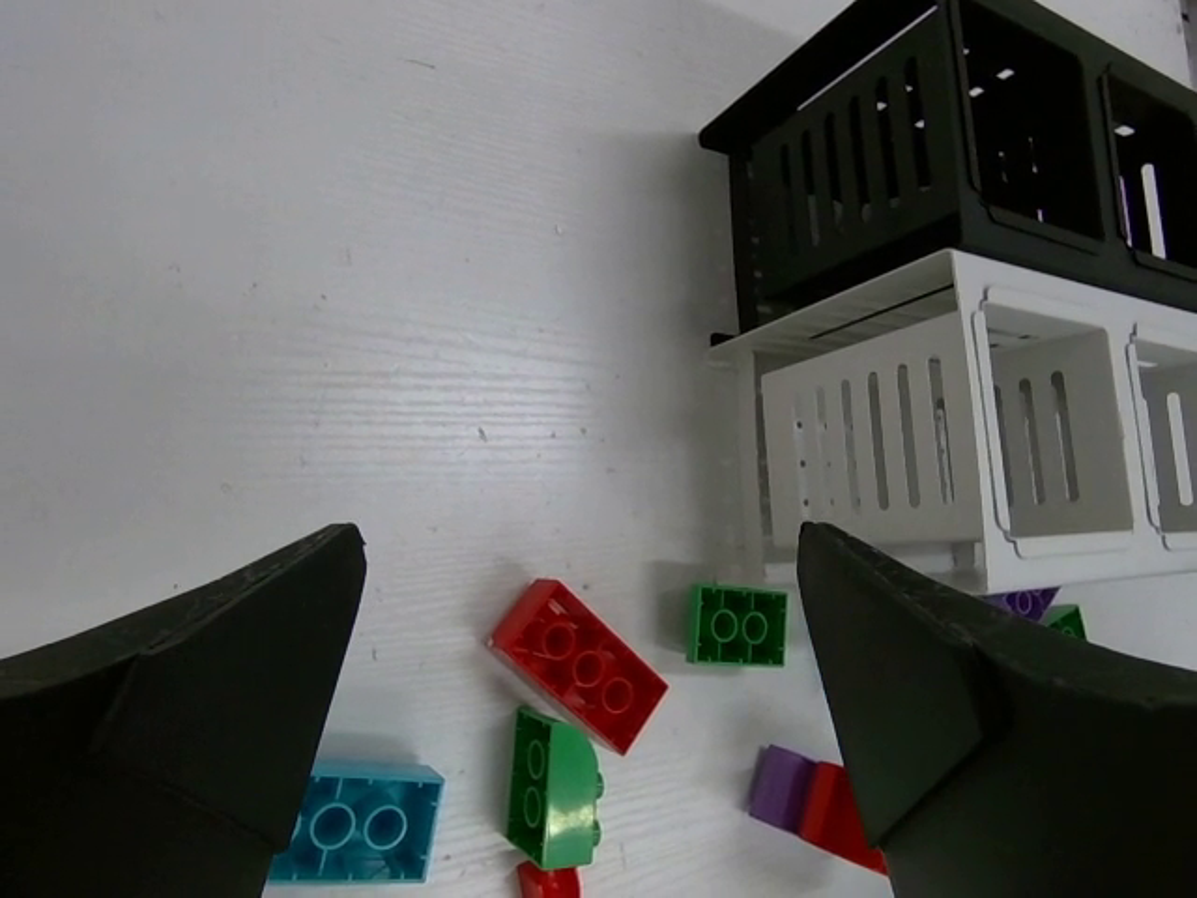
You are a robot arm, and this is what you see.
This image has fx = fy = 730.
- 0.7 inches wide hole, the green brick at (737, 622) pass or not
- nope
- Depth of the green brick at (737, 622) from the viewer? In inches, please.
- 12.0 inches or so.
